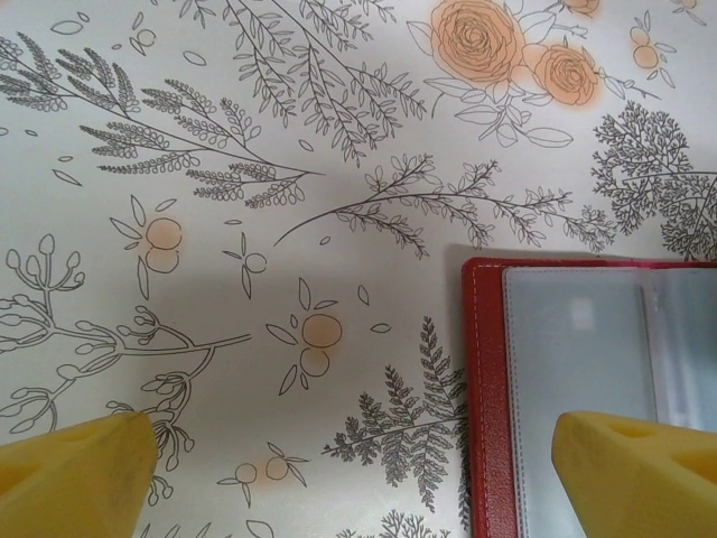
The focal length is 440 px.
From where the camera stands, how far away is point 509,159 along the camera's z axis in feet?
0.545

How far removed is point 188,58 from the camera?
0.147 meters

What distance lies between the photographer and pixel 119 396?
0.126 m

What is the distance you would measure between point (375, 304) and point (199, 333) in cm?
5.6

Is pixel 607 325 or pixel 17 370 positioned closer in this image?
pixel 17 370

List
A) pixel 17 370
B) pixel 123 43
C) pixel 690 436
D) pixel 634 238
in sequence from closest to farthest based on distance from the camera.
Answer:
pixel 690 436, pixel 17 370, pixel 123 43, pixel 634 238

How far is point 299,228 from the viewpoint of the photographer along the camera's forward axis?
0.145 meters

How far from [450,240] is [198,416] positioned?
0.329ft

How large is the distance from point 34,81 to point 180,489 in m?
0.133

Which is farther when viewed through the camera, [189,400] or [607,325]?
[607,325]

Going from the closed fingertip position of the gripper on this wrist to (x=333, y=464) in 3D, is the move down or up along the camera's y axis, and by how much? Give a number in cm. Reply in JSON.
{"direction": "down", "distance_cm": 2.6}

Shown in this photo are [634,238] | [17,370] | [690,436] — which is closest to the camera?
[690,436]

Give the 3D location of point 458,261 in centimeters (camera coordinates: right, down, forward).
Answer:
(3.4, -0.3, 15.5)

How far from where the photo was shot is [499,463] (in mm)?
140

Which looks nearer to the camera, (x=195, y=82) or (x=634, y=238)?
(x=195, y=82)

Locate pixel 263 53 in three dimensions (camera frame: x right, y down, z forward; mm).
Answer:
(-35, -76, 152)

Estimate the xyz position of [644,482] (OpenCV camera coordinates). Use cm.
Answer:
(4.7, 3.5, 7.1)

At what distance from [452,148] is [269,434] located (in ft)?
0.384

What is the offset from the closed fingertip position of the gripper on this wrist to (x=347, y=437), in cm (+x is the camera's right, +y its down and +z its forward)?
(-0.6, 1.9, 4.4)

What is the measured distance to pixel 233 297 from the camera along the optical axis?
0.137 m

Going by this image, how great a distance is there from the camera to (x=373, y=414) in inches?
5.52

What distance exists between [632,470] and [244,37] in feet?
0.541

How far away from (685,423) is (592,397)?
0.136ft

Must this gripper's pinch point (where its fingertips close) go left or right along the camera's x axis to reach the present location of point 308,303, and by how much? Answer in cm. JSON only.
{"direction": "left", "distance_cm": 1.9}

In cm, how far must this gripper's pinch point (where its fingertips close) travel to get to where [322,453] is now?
4.9

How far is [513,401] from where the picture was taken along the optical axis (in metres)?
0.144

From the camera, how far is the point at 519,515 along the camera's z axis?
0.139 metres
